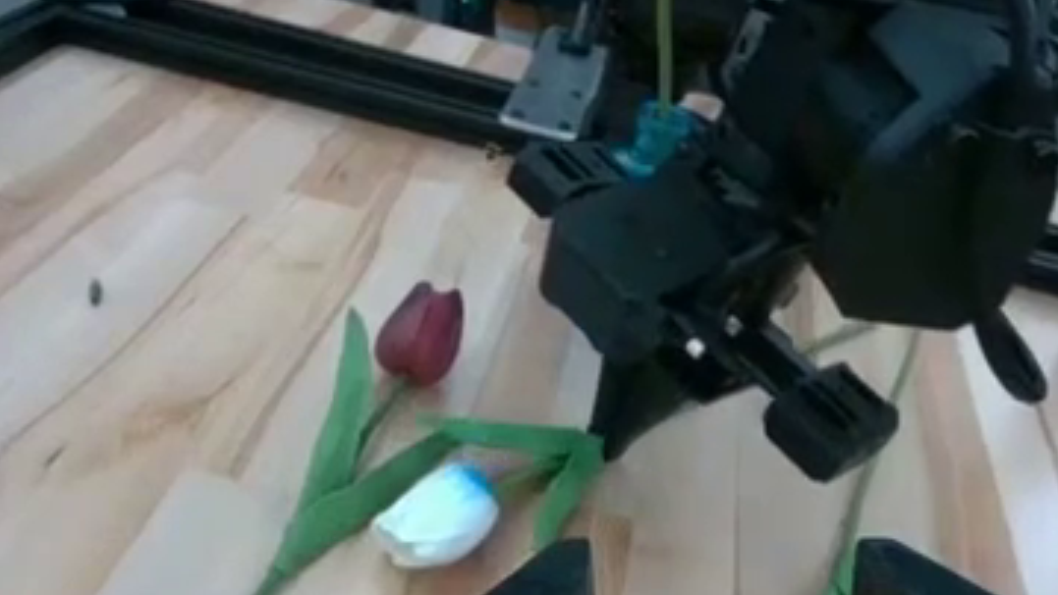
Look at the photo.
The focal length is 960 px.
Operator: What's the grasp width for the maroon tulip at (x=422, y=337)?
[A] 11 mm
[B] 33 mm
[C] 19 mm
Robot: [B]
